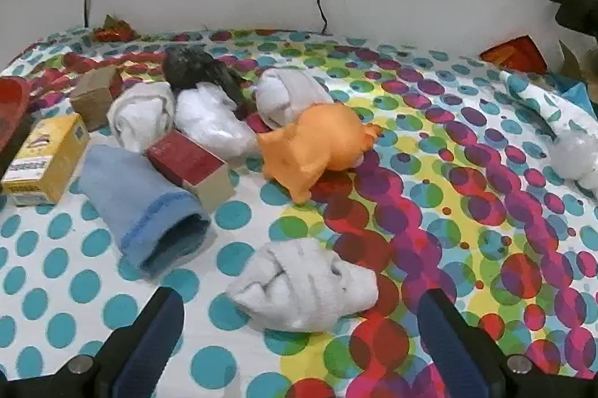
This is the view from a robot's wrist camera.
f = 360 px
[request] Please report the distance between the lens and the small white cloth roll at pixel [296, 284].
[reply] 16.5 centimeters
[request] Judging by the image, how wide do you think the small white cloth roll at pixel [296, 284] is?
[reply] 5.8 centimeters
